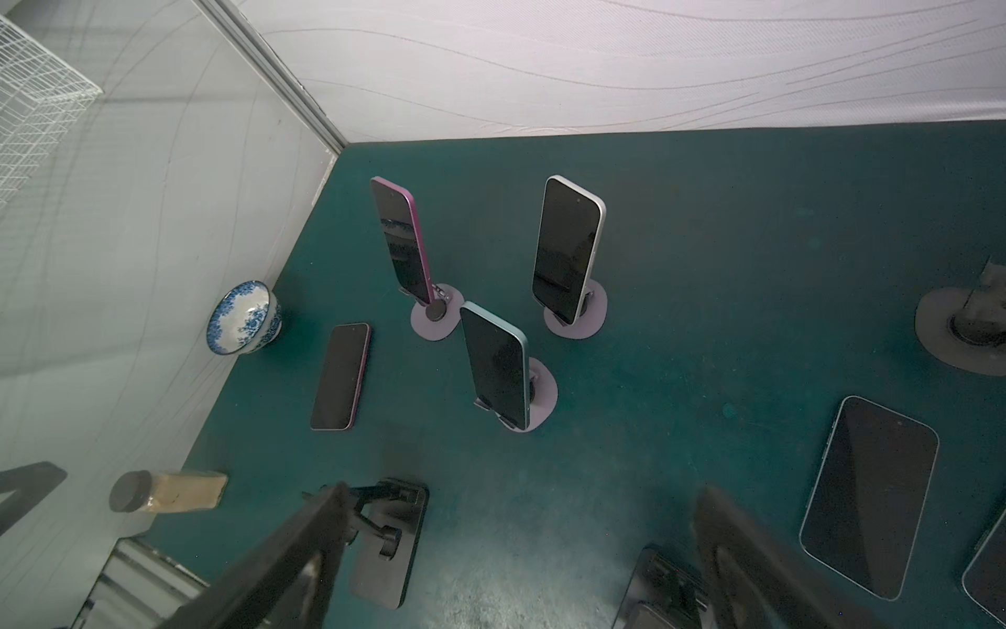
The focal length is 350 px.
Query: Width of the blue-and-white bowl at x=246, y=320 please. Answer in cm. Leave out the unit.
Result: 13.1
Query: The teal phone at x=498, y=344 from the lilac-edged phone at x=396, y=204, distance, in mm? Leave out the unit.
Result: 193
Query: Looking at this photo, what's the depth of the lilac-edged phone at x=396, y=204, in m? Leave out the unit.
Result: 0.384
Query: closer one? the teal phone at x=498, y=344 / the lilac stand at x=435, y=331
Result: teal phone
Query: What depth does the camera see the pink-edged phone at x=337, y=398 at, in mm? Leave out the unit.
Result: 519
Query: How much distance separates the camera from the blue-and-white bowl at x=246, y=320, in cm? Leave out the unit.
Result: 59.5
